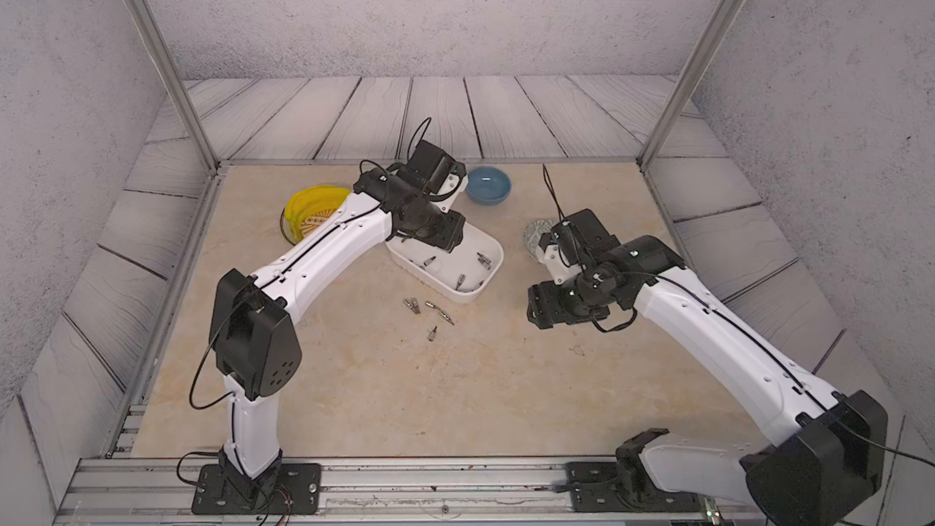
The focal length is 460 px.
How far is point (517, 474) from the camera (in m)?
0.765
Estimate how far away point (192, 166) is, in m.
1.203
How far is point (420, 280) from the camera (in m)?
0.991
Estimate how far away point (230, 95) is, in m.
1.114
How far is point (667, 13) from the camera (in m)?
0.960
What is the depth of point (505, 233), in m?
1.072
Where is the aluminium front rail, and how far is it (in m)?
(361, 501), 0.736 m
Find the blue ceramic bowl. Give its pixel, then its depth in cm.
(485, 186), 116.1 cm
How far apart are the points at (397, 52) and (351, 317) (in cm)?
58.5
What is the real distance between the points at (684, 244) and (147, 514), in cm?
121.5
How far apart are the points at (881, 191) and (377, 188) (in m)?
0.714
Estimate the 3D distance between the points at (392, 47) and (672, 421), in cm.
92.0
